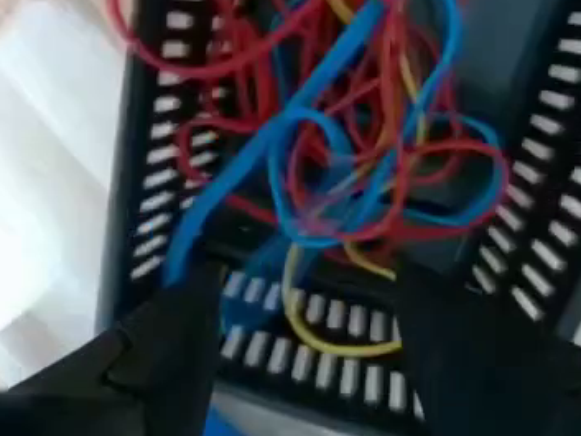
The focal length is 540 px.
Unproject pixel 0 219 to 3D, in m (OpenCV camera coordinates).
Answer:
(-0.113, 0.001, 0.201)

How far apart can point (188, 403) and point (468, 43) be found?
0.128 metres

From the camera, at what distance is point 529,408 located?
6.5 centimetres

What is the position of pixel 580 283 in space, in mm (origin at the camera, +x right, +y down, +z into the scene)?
(64, 14, 122)

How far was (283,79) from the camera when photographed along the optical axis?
0.150 meters

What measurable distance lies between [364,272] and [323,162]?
0.046 metres

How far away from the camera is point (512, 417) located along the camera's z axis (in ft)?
0.223

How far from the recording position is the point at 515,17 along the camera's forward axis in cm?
15.1

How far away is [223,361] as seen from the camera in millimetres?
151

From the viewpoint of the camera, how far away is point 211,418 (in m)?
0.213

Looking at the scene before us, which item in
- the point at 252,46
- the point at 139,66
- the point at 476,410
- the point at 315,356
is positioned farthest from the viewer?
the point at 315,356

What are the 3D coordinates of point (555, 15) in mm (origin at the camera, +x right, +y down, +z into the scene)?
(73, -56, 148)

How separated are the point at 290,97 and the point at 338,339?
0.073m

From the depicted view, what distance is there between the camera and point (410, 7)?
0.476ft

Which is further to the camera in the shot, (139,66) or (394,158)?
(394,158)

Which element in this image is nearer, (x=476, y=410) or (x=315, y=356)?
(x=476, y=410)

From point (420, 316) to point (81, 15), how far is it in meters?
0.146

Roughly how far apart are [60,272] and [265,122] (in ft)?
0.369

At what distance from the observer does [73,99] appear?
7.09 inches

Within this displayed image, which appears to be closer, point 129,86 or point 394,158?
point 129,86

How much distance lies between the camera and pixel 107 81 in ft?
0.579

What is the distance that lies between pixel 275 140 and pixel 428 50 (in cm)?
4.9

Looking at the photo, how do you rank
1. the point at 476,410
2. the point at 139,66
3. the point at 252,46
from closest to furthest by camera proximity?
the point at 476,410
the point at 139,66
the point at 252,46
